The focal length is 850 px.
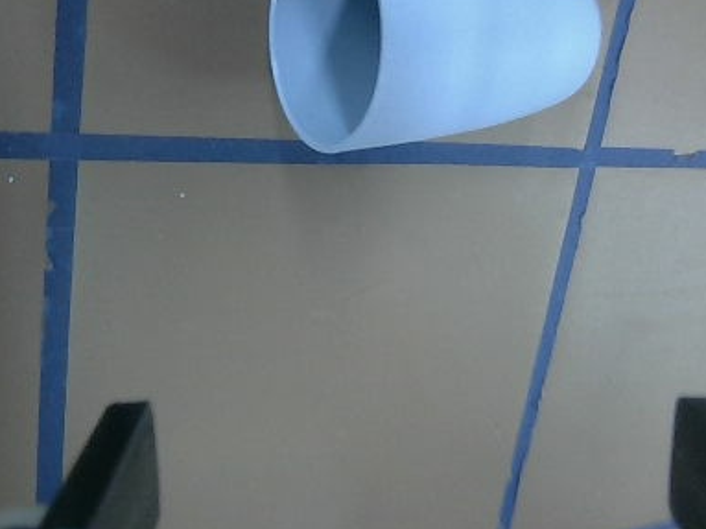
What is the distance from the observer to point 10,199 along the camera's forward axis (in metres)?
0.279

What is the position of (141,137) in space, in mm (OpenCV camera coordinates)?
(-73, -44, 290)

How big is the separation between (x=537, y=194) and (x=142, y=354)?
182 millimetres

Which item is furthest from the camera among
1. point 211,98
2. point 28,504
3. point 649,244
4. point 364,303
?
point 649,244

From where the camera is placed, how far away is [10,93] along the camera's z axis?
10.51 inches

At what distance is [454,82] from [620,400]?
241 millimetres

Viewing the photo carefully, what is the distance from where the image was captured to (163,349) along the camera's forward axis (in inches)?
12.72

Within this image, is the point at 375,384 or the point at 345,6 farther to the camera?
the point at 375,384

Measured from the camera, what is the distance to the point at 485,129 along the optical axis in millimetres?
355

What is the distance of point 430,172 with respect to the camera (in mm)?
348

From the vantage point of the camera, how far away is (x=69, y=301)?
300 millimetres

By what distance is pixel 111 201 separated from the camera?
29.4 centimetres

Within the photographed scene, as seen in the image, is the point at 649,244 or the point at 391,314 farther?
the point at 649,244

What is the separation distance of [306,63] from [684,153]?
0.682ft

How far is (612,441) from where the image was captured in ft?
1.505

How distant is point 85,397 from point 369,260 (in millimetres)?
121

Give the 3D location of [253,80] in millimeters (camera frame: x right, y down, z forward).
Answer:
(-36, -66, 301)

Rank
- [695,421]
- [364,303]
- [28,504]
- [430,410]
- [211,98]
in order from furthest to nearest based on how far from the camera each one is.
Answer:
1. [430,410]
2. [364,303]
3. [28,504]
4. [211,98]
5. [695,421]

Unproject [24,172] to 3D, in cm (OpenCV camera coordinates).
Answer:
(-10.8, -3.0, 27.8)

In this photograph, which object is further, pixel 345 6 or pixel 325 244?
pixel 325 244

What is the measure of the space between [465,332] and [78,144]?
19.0 centimetres

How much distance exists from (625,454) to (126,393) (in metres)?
0.278

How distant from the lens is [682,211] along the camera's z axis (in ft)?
1.392
